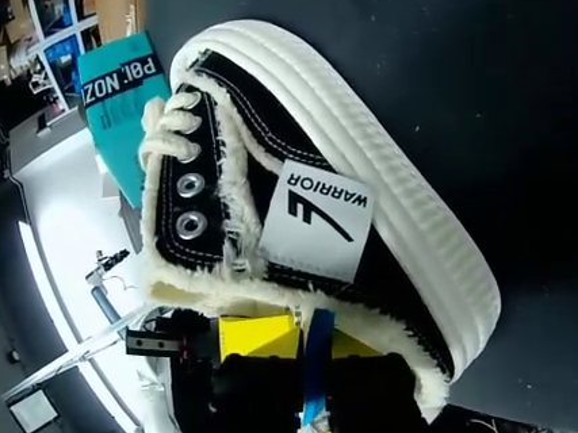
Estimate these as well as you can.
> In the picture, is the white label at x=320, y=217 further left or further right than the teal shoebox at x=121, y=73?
right
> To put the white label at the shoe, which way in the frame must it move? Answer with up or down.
up
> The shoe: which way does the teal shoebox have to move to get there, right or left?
right
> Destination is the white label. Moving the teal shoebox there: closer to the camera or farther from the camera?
closer
